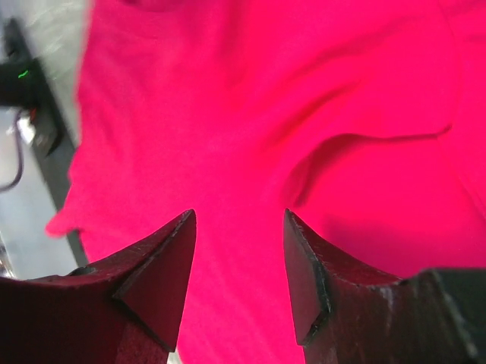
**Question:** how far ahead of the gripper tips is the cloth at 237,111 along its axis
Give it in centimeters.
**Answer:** The approach-axis offset between the TCP and the cloth at 237,111 is 8.2 centimeters.

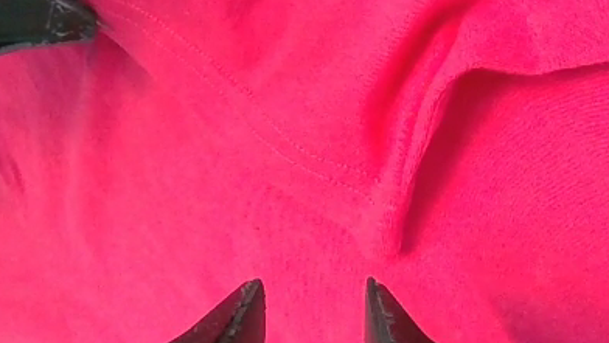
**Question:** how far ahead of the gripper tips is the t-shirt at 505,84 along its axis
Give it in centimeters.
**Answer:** The approach-axis offset between the TCP and the t-shirt at 505,84 is 5.8 centimeters.

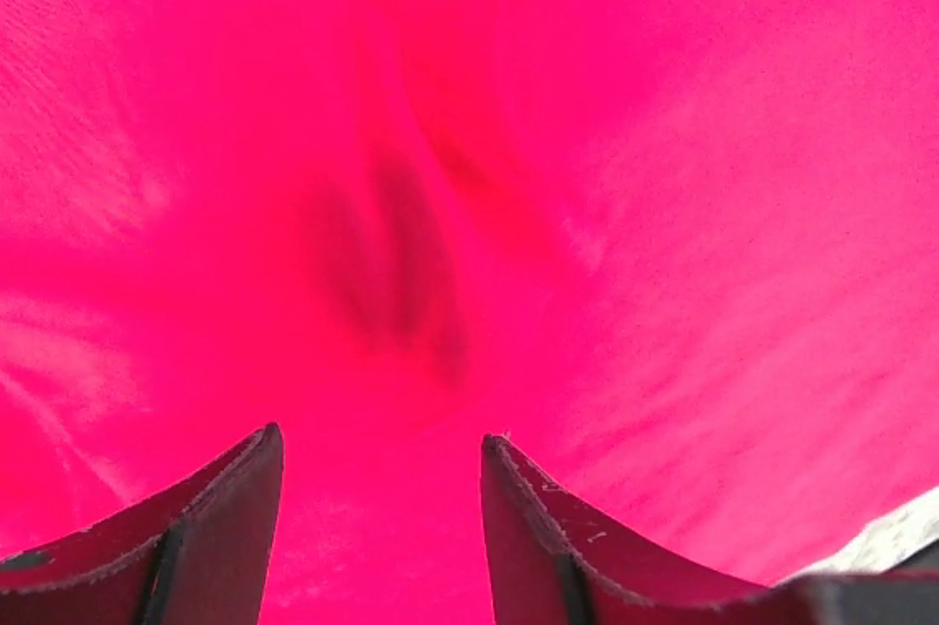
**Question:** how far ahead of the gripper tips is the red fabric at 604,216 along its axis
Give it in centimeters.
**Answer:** The approach-axis offset between the TCP and the red fabric at 604,216 is 8.4 centimeters.

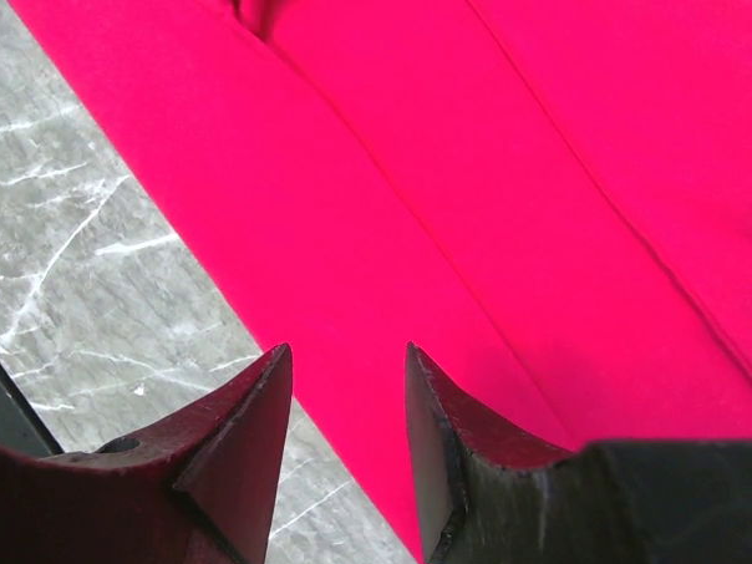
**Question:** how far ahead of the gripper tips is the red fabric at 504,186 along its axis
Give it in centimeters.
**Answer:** The approach-axis offset between the TCP and the red fabric at 504,186 is 10.1 centimeters.

